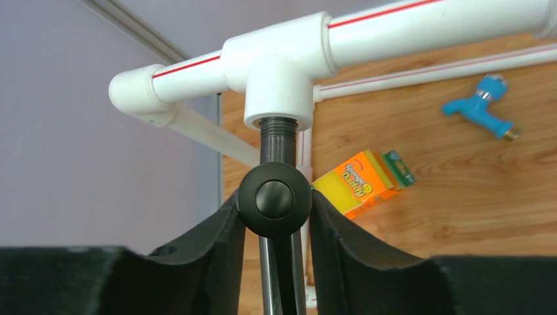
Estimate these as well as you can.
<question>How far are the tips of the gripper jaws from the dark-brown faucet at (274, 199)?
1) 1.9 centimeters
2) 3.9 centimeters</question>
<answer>2</answer>
